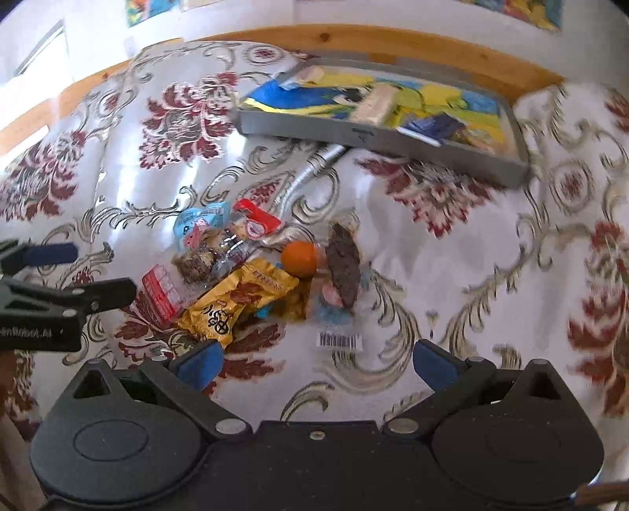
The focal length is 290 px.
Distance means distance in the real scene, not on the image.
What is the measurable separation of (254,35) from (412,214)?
505 millimetres

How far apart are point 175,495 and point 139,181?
0.38 metres

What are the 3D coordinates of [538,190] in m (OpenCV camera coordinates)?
(0.230, -0.084, 0.234)

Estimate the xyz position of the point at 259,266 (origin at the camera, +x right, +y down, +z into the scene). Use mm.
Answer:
(-56, -4, 280)

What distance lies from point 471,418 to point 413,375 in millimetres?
153

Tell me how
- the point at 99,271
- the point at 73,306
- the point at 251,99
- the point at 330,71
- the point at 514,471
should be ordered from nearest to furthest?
the point at 514,471
the point at 73,306
the point at 99,271
the point at 251,99
the point at 330,71

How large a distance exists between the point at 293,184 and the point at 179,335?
0.598ft

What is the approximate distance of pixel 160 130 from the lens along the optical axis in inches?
13.37

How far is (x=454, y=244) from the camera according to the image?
0.25m

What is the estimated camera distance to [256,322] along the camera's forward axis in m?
0.24

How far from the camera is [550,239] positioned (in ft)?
0.77

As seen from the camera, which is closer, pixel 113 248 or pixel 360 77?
pixel 113 248

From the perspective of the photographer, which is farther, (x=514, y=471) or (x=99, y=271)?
(x=99, y=271)

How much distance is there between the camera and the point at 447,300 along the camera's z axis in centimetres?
24.1

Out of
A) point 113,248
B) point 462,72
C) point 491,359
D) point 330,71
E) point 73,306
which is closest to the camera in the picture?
point 73,306

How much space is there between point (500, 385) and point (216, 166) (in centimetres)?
37.7

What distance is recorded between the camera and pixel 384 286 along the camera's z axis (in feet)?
0.85

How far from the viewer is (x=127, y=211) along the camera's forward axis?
29.1 cm

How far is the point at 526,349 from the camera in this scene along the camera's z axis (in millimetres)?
185

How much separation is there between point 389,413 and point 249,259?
0.624 feet

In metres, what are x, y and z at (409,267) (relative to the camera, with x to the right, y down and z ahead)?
(0.084, -0.003, 0.262)

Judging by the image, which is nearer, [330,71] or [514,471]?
[514,471]

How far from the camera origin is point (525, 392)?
6.1 centimetres
